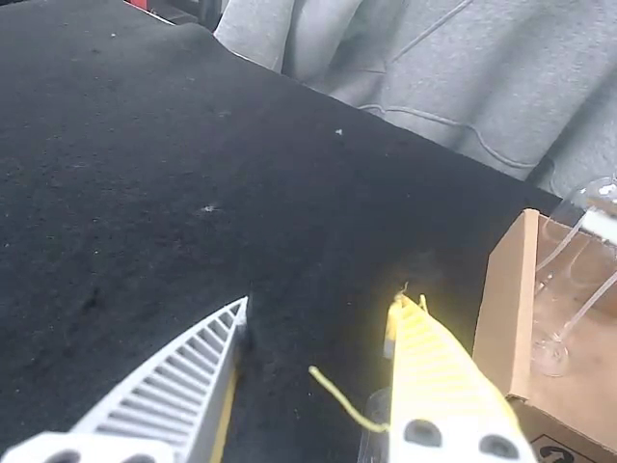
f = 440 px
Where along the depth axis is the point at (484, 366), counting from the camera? Approximately 22.3 centimetres.
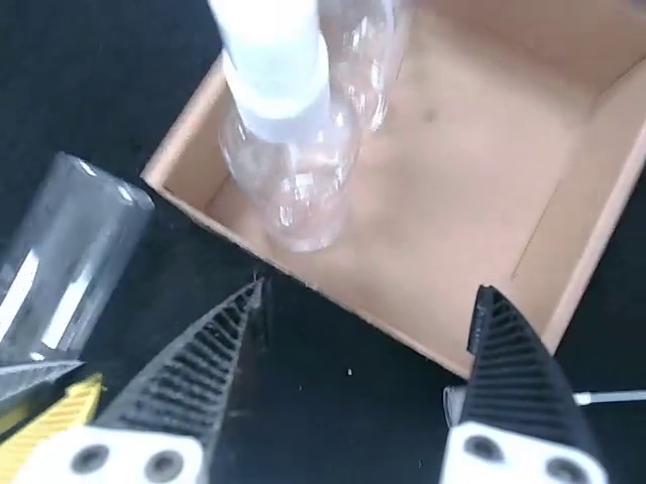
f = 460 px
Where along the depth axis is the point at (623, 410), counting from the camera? Approximately 19.8 centimetres.
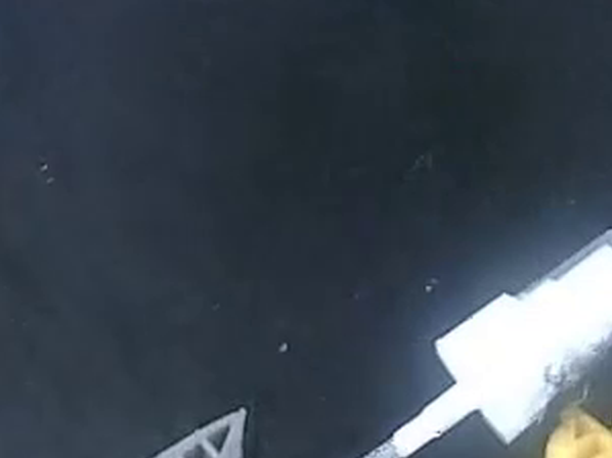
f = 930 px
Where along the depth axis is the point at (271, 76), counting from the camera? Approximately 20.9 centimetres.
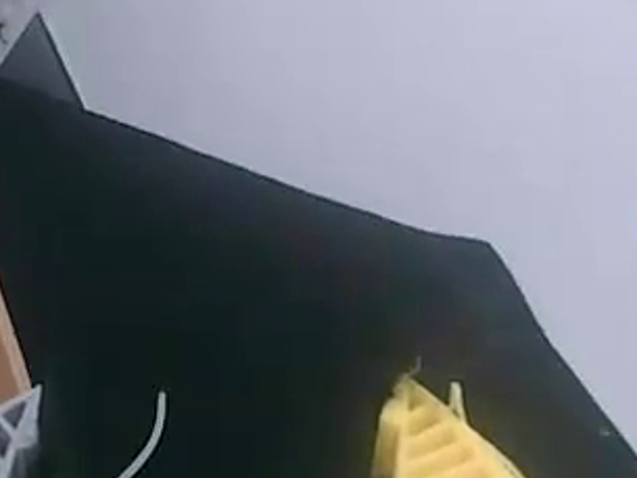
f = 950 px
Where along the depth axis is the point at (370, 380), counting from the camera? Approximately 52.1 centimetres.
